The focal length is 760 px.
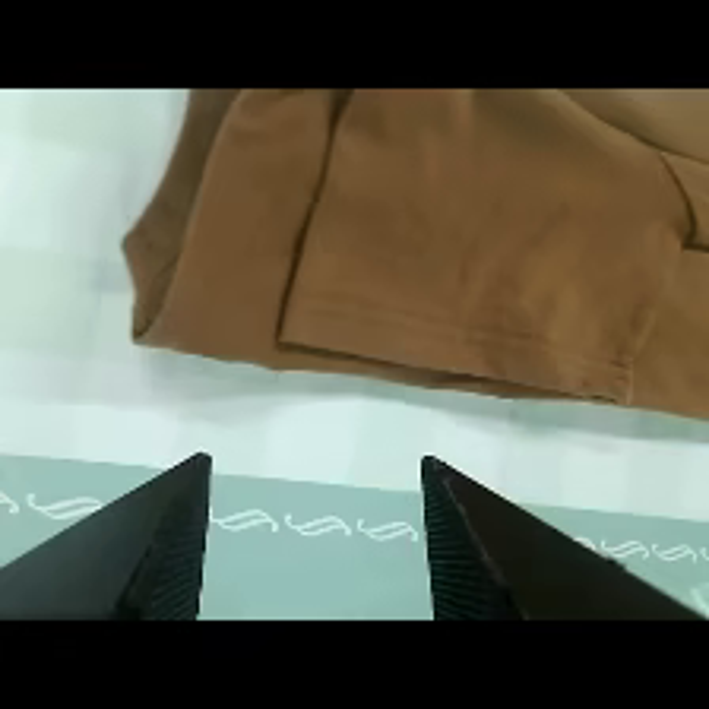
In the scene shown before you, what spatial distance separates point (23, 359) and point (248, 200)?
0.345 feet

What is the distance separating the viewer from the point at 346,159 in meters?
0.316

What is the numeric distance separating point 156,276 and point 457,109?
0.150 m

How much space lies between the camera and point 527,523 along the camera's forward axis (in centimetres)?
9.1

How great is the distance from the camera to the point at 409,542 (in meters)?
0.346

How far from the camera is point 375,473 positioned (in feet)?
1.112

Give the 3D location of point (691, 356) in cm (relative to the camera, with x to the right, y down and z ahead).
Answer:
(18.6, -0.6, 39.2)

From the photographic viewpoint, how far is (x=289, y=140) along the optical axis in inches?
12.01

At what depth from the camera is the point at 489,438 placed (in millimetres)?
359

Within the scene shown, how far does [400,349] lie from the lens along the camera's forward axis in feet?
1.086

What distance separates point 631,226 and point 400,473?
16.6 centimetres

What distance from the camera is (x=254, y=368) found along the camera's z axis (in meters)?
0.317

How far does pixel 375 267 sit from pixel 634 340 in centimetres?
14.3

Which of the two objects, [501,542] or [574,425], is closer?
[501,542]

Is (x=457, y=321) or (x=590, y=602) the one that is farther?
(x=457, y=321)

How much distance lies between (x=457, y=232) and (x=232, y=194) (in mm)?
103

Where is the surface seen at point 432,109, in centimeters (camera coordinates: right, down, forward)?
(4.3, -11.1, 32.6)

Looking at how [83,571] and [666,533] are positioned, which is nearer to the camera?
[83,571]

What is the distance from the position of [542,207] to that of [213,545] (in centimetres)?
21.2

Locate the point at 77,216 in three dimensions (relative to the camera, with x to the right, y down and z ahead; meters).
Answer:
(-0.096, -0.057, 0.289)

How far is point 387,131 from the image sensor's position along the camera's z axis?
0.321 metres
